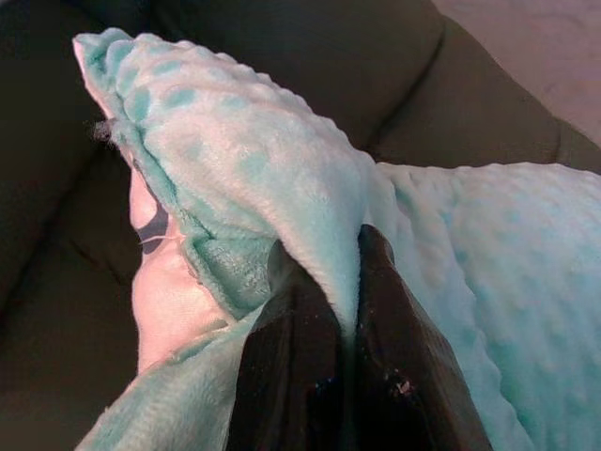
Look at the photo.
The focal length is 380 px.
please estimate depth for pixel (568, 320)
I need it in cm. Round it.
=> 14 centimeters
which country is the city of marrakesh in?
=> morocco
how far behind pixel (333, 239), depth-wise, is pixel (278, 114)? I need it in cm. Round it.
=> 3 centimeters
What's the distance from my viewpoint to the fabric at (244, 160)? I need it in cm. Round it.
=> 10 centimeters
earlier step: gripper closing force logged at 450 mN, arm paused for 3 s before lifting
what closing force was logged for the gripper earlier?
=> the logged closing force was 450 mN.
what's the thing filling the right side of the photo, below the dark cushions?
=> it's a light teal blanket or similar soft cloth with a bumpy texture.
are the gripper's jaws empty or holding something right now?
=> they're holding something, pinched between the two jaws.
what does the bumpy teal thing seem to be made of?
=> it looks like soft, plush fabric.
